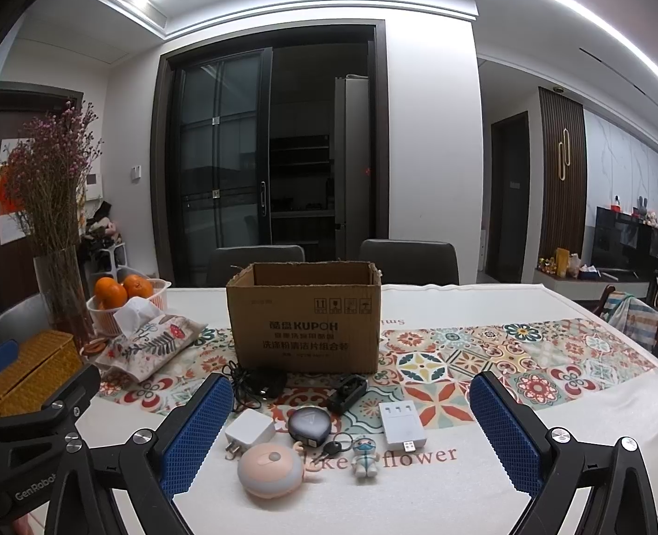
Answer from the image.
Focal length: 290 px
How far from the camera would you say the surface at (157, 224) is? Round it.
171 cm
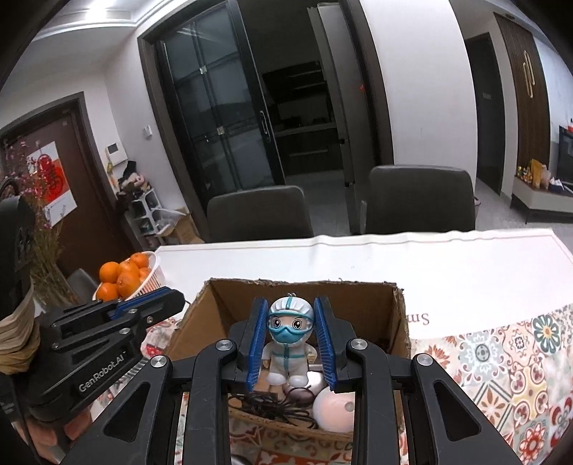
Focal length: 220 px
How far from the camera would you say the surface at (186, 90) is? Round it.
119 cm
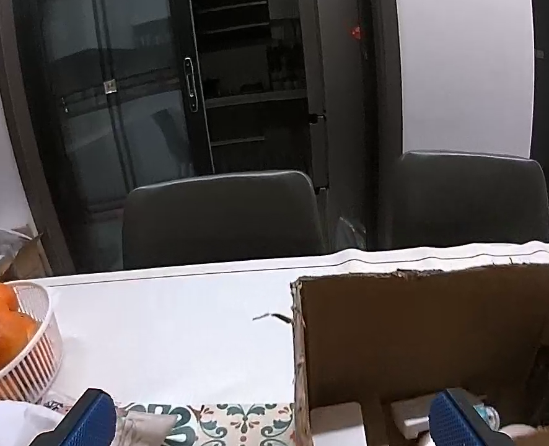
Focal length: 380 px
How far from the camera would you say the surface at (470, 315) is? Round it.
27 cm
